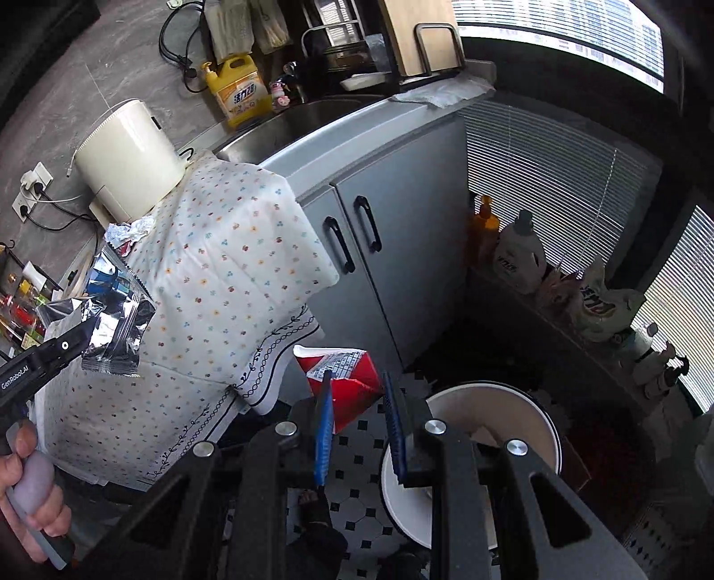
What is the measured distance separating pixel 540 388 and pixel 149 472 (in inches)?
48.91

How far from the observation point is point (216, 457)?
0.202 feet

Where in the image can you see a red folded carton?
(353, 388)

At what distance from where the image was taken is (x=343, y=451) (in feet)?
3.150

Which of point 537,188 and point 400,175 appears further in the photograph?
point 537,188

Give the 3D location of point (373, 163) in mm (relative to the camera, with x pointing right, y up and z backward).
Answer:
(25, 218, -382)

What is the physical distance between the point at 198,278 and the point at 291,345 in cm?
23.6

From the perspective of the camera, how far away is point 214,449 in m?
0.063

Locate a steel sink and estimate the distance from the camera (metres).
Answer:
[295, 123], 0.590 metres

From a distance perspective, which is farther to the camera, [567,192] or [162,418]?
[567,192]

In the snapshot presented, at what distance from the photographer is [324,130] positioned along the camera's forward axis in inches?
14.50

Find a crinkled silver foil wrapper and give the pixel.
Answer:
(118, 321)

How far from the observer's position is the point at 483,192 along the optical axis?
68.1cm

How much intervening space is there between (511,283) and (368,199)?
533 millimetres

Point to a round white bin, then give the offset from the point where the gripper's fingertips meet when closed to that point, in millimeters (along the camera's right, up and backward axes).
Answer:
(527,402), offset (222, -89, -164)

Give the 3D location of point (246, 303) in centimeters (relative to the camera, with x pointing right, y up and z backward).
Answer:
(-14.9, 0.3, -34.8)

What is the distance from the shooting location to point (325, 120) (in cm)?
55.7

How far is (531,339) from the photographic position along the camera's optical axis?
0.756 m

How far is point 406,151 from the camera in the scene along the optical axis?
1.314 ft

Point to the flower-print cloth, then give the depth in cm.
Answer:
(232,277), 31.9 cm

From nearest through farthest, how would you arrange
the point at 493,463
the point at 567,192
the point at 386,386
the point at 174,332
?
the point at 493,463 < the point at 386,386 < the point at 174,332 < the point at 567,192

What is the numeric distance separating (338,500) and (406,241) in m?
0.941
